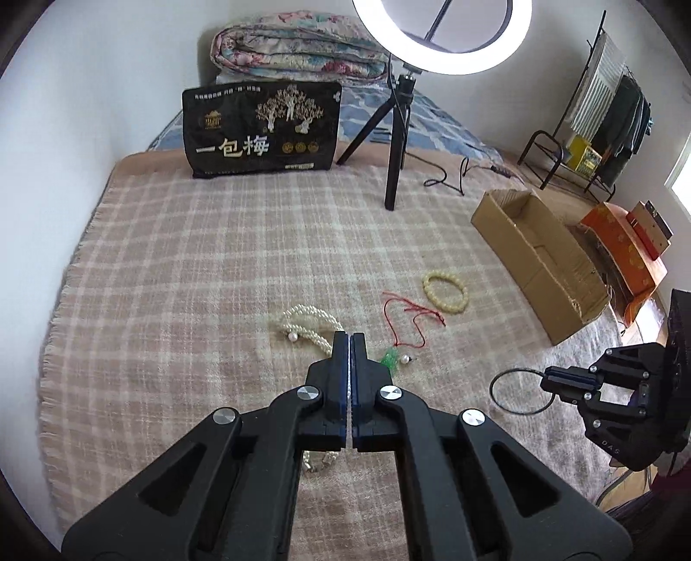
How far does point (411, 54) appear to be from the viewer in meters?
0.247

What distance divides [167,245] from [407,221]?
322mm

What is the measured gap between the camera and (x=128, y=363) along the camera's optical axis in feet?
0.577

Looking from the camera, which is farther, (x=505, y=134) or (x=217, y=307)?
(x=505, y=134)

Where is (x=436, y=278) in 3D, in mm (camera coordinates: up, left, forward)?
(-7, -111, 316)

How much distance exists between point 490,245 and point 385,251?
187 mm

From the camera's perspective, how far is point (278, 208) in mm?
339

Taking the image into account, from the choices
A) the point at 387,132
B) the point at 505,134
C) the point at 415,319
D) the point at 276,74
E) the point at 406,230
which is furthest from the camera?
the point at 505,134

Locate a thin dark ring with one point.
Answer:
(521, 391)

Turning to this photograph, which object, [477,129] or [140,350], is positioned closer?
[140,350]

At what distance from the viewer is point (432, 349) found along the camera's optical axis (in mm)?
254

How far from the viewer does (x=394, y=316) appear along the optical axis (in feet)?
0.890

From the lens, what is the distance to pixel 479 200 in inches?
18.02

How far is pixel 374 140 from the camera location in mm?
567

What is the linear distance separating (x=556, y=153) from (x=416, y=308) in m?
2.012

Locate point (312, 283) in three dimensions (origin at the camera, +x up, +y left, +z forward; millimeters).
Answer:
(-11, 35, 277)

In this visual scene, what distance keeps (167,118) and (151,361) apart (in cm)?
67.9

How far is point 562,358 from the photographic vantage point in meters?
0.270
